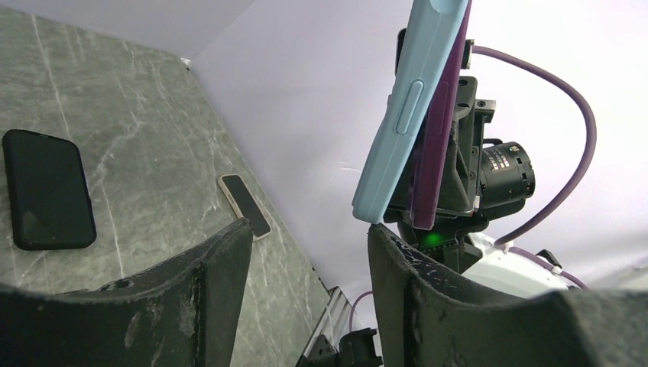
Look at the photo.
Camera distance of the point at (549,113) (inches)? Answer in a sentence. The z-distance from the camera to the point at (549,113) is 27.1 in.
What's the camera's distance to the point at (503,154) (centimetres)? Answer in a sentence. The z-distance from the camera to the point at (503,154) is 29.6 cm.
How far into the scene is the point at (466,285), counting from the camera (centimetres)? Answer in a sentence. Relative to the camera, the point at (466,285) sits at a depth of 7.7 cm.
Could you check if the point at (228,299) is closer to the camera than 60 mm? No.
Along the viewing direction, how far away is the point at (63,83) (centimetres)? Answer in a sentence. Seen from the camera, the point at (63,83) lies at a depth of 48.3 cm.
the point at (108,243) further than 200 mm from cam Yes.
